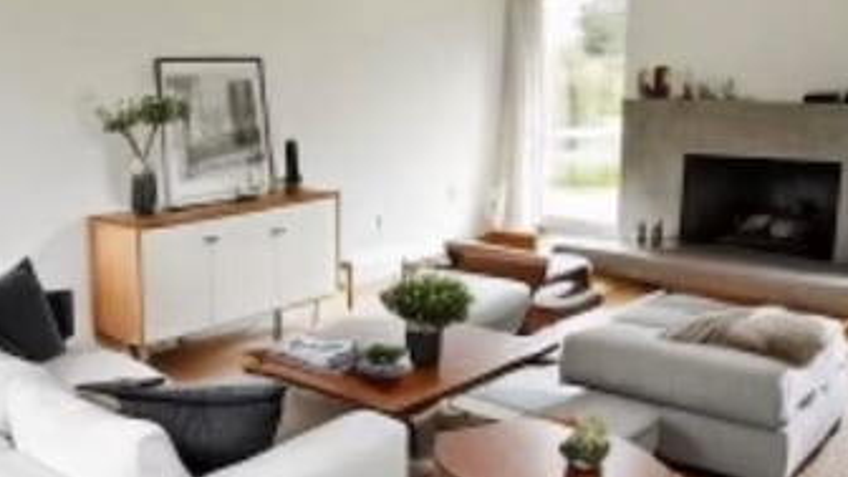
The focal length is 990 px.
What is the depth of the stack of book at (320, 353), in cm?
400.4
